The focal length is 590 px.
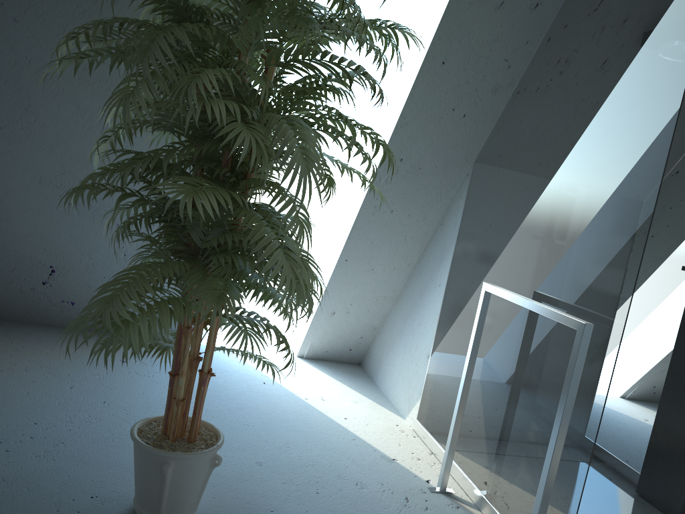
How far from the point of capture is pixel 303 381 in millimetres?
3386

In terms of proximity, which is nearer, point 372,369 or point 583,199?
point 583,199

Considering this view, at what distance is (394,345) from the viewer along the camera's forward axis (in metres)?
3.44

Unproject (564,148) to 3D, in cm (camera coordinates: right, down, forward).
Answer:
(81, -40, 217)

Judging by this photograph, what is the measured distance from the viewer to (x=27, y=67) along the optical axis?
237cm

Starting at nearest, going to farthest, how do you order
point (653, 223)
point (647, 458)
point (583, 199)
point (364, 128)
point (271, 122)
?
point (271, 122) → point (364, 128) → point (583, 199) → point (647, 458) → point (653, 223)

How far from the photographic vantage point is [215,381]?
310 centimetres

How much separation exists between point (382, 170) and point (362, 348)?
141 cm

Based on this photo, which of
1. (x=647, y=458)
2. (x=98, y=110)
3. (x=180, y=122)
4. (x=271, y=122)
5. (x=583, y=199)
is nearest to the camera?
(x=271, y=122)

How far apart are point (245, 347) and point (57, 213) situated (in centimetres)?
133

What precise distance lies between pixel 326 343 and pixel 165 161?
93.5 inches

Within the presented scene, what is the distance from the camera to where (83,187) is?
5.33ft

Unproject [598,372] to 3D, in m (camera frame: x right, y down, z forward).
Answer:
(0.78, 0.35, 1.80)

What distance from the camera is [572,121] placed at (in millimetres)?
2143

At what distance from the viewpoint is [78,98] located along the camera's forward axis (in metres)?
2.48

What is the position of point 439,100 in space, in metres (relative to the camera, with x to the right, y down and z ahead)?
(0.43, -0.69, 2.61)

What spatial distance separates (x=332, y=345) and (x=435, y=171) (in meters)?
1.44

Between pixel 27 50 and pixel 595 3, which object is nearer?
pixel 595 3

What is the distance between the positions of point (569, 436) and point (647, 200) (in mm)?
768

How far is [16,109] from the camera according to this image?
8.18ft

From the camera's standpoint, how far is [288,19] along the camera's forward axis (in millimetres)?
1551

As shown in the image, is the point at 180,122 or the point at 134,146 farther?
the point at 134,146

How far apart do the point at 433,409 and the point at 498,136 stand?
51.4 inches
